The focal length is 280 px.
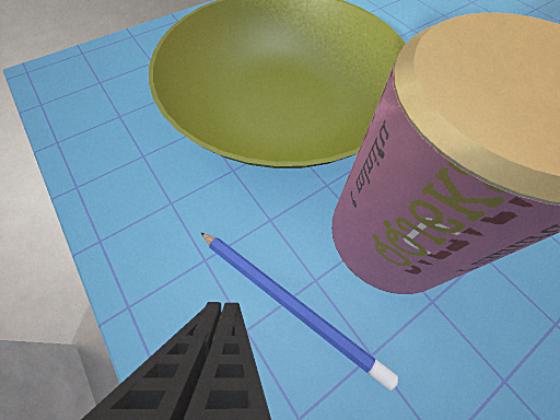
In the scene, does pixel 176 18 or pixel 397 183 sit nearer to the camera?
pixel 397 183

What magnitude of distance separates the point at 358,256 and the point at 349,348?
0.045 metres

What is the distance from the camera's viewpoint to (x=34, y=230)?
2.915 feet

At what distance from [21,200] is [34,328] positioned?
442 millimetres

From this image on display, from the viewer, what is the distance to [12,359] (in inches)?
21.17

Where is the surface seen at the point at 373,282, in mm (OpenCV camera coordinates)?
(50, 39, 150)

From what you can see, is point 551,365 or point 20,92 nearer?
point 551,365

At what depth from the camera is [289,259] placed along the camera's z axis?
0.544 ft

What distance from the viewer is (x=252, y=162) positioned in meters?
0.150

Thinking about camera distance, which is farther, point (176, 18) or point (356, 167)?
point (176, 18)

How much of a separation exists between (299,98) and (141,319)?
7.34 inches

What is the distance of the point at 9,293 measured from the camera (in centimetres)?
79.8

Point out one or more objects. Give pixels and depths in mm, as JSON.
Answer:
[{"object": "bowl", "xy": [275, 79], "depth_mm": 233}, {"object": "can", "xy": [456, 154], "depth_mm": 68}, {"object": "pencil", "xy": [304, 314], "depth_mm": 145}]

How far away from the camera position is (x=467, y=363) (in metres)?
0.142

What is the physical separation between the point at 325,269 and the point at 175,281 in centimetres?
8.6

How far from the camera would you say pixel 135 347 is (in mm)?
143

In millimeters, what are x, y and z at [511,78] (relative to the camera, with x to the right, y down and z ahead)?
(63, -36, 77)

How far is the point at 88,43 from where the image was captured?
0.846 feet
